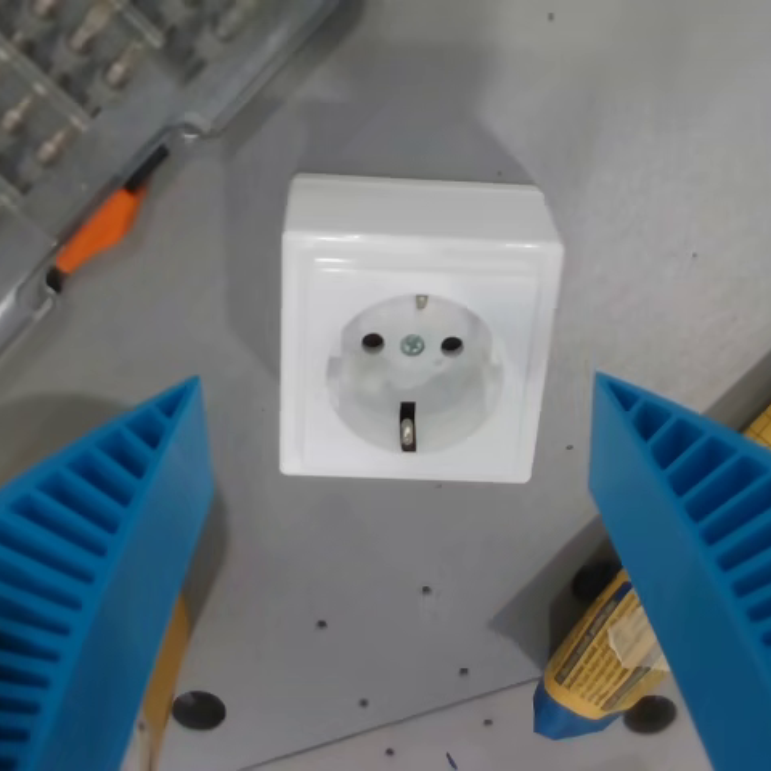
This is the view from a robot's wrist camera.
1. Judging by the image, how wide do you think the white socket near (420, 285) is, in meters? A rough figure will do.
0.06 m
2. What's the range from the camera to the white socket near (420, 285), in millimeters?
211 mm
